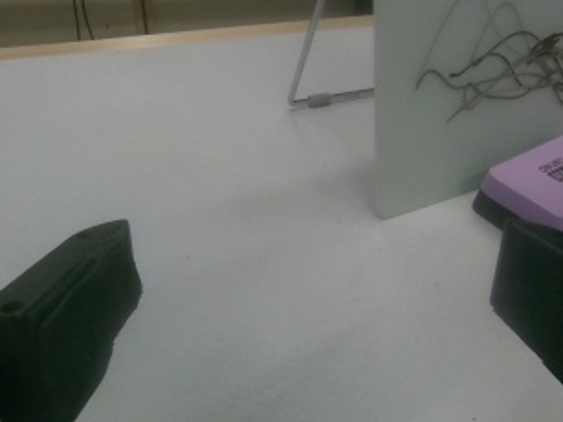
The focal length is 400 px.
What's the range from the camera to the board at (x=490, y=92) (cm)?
24.3 cm
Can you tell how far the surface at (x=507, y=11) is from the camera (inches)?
9.0 in
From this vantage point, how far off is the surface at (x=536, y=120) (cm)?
27.2 cm
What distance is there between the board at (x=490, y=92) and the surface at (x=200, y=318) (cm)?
21.3 cm
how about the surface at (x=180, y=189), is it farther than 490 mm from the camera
No
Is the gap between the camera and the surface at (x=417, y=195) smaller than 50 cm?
Yes
